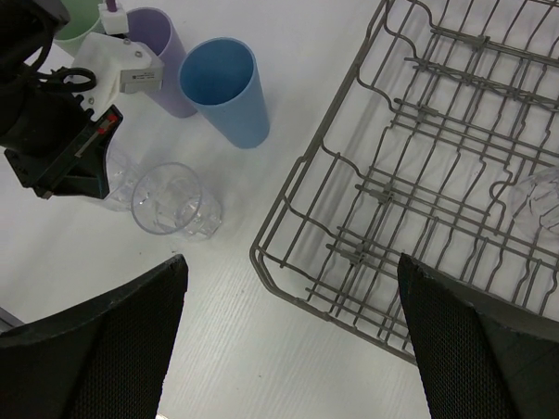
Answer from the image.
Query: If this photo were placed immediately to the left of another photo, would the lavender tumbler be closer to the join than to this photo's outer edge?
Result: No.
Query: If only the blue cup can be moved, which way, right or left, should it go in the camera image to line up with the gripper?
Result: Right.
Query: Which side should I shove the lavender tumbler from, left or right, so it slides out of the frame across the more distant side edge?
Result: Left.
